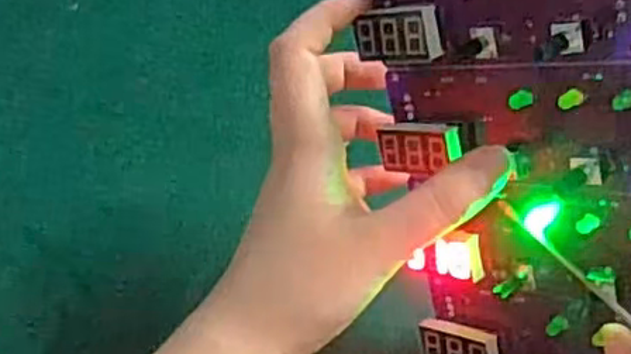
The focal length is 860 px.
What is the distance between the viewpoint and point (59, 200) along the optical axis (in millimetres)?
454

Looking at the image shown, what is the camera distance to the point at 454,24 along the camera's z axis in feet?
1.07

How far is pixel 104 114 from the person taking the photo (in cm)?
50.0

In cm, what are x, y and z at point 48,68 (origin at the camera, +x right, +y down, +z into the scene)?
(-16.0, -6.5, 51.6)

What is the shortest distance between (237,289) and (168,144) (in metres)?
0.20

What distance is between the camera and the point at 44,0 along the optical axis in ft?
1.79

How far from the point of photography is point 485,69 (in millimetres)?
330

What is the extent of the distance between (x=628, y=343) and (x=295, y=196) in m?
0.13

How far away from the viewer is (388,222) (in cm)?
30.5

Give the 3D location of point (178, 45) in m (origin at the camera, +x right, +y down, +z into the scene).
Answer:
(-0.086, -0.082, 0.541)

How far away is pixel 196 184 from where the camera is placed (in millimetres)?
487

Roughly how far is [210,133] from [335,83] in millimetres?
147

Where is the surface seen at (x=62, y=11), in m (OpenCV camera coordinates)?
(-0.158, -0.103, 0.542)

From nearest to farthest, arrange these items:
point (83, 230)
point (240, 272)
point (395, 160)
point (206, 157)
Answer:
1. point (240, 272)
2. point (395, 160)
3. point (83, 230)
4. point (206, 157)

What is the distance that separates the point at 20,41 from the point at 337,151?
282 mm

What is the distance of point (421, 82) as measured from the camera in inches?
13.86

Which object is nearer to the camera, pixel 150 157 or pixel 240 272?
pixel 240 272

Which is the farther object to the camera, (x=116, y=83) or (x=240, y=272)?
(x=116, y=83)

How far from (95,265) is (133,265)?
20 millimetres

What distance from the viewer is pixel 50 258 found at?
428mm

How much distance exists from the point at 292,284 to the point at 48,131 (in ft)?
0.79

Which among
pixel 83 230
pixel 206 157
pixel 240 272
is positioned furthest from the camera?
pixel 206 157

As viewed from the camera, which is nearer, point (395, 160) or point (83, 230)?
point (395, 160)
